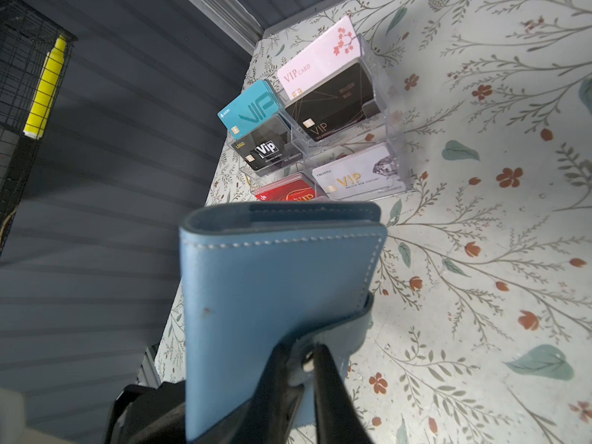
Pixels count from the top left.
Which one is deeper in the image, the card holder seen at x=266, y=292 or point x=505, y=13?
Point x=505, y=13, I'd say.
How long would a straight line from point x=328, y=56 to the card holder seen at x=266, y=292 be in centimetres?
It comes to 21.8cm.
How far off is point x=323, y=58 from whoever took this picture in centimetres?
Estimated at 22.5cm.
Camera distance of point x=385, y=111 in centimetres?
Maybe 22.4cm.
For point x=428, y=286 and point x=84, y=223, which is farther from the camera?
That's point x=84, y=223.
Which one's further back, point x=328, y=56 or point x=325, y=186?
That's point x=325, y=186.
